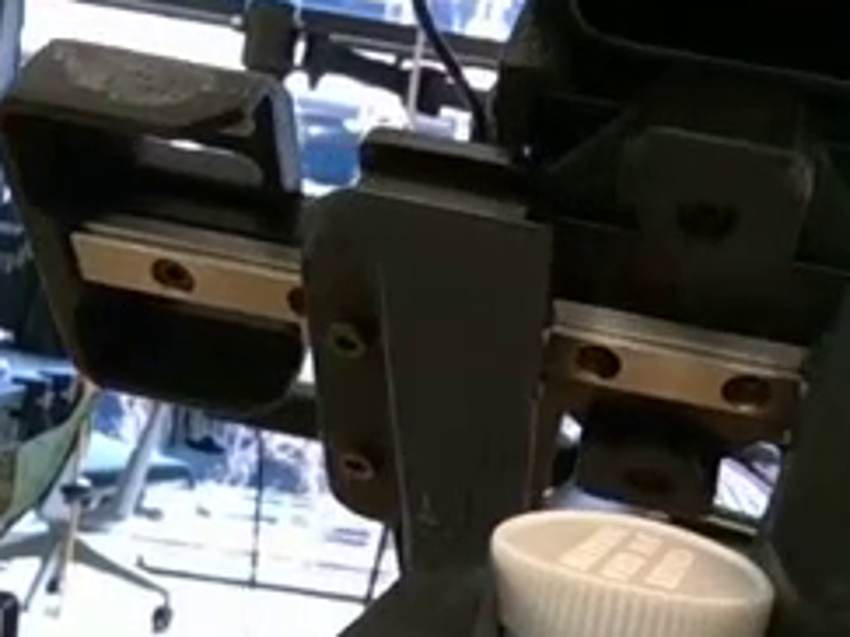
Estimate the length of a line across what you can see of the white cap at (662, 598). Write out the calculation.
Actual size ≈ 2.4 cm
Edges: (495, 565), (766, 619)
Size in the image = √((766 - 495)² + (619 - 565)²) = 276 px
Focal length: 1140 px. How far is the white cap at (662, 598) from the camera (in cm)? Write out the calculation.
Distance = focal length · actual size / size in the image = 1140 · 2.4 / 276 = 9.9 cm
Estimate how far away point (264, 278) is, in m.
0.14
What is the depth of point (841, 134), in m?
0.14
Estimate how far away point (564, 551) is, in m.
0.10
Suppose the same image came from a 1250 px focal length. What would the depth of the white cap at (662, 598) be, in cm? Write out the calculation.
Distance = focal length · actual size / size in the image = 1250 · 2.4 / 276 = 10.9 cm
